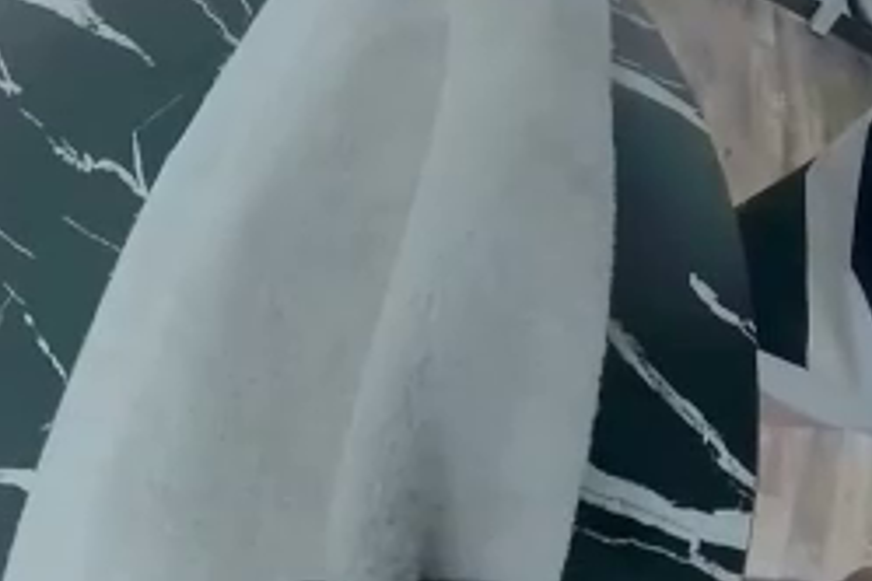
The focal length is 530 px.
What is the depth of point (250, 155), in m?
0.153
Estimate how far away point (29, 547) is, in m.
0.115
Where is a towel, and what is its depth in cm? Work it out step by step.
Pixel: (341, 358)
Edges: (97, 320), (590, 430)
Size in pixels = sqrt((590 - 97)^2 + (430 - 320)^2) = 505 px
Physical size ≈ 13.2 cm
Depth = focal length * physical size / size in pixels = 530 * 13.2 / 505 = 13.9 cm
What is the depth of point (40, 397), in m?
0.128
